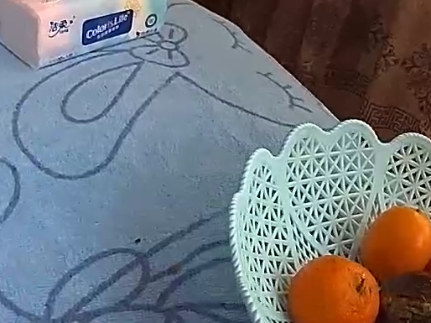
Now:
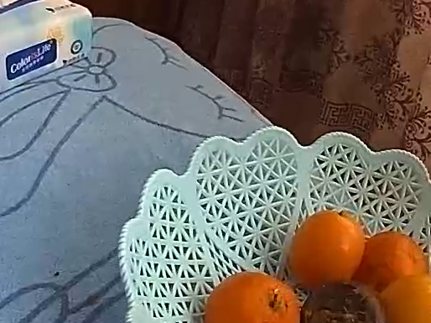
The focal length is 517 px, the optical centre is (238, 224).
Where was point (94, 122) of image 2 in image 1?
[169, 96]
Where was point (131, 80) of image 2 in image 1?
[202, 60]
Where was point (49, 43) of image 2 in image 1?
[126, 13]
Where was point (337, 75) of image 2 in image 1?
[383, 77]
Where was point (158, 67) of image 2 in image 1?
[228, 50]
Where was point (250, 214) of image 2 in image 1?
[329, 202]
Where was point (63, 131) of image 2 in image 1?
[139, 101]
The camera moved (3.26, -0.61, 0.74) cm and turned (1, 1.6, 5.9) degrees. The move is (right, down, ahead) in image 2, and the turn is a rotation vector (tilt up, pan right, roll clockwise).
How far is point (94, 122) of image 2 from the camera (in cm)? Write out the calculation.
Match in image 1: (169, 96)
Lens distortion: too large to triangulate
Depth by eye ≈ 33.2 cm
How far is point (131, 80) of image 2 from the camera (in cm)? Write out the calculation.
Match in image 1: (202, 60)
Lens distortion: too large to triangulate
Depth by eye ≈ 38.6 cm
